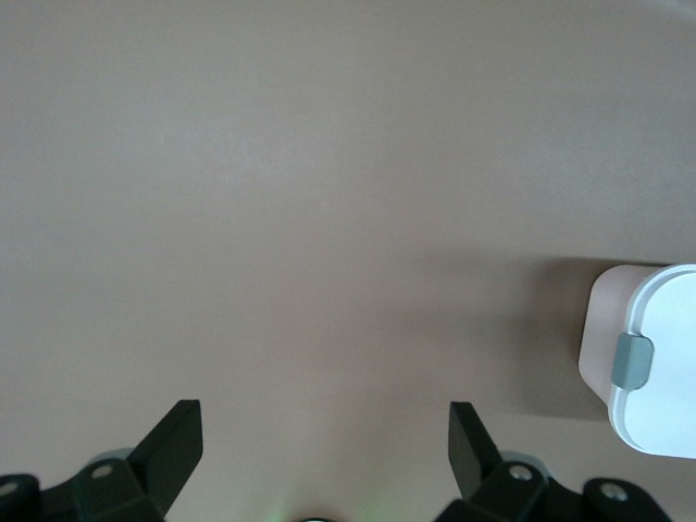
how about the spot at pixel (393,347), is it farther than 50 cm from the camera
Yes.
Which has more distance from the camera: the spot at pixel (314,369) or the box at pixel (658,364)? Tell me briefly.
The spot at pixel (314,369).
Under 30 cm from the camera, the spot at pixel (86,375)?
No.
